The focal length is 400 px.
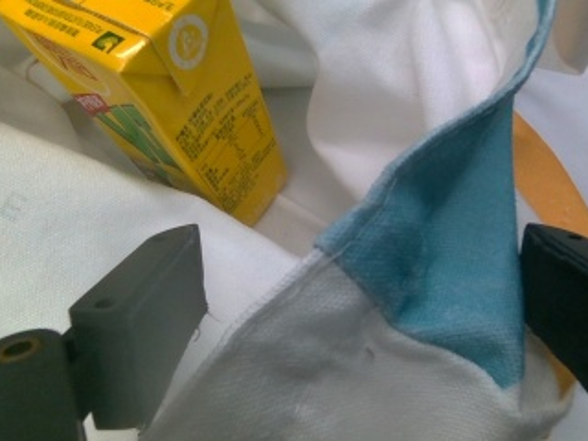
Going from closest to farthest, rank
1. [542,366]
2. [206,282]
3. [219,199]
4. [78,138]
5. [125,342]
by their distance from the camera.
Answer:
[125,342]
[542,366]
[206,282]
[219,199]
[78,138]

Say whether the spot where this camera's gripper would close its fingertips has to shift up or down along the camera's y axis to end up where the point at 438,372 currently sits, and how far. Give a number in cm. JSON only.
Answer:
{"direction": "down", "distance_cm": 2.5}

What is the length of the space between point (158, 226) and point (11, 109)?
144 mm

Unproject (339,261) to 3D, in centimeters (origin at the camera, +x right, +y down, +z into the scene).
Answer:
(0.8, 0.7, 7.2)

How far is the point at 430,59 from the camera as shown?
0.124m

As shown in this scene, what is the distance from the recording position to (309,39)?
5.60 inches

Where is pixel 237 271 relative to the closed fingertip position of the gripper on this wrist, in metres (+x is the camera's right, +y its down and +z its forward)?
(-0.035, 0.010, 0.017)

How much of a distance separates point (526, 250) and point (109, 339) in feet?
0.277

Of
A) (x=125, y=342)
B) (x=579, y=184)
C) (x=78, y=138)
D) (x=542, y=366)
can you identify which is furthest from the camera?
(x=78, y=138)

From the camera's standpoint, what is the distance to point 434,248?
83 millimetres

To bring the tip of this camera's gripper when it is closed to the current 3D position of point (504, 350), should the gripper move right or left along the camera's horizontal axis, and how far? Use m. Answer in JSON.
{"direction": "right", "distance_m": 0.026}

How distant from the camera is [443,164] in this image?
0.078 meters

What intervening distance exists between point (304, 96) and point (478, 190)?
0.564 ft

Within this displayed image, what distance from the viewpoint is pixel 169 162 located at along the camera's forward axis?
0.137 metres

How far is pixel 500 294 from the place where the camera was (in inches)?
3.22

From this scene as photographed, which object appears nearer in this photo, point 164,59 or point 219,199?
point 164,59

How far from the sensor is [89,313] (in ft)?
0.206

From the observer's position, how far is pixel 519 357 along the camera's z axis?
7.9 cm

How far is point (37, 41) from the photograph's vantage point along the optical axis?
12.1cm

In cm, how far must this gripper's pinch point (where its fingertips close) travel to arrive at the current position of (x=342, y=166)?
5.6

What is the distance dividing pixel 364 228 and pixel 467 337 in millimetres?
32

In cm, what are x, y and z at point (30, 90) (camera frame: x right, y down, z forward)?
(-14.0, -6.9, 22.2)

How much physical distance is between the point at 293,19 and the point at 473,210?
101 mm

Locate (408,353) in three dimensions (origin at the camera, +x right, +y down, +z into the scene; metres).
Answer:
(0.024, 0.027, 0.080)

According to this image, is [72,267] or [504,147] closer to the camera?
[504,147]

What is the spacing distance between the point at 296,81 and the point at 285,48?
2.0 centimetres

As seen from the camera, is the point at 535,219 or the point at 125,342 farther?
the point at 535,219
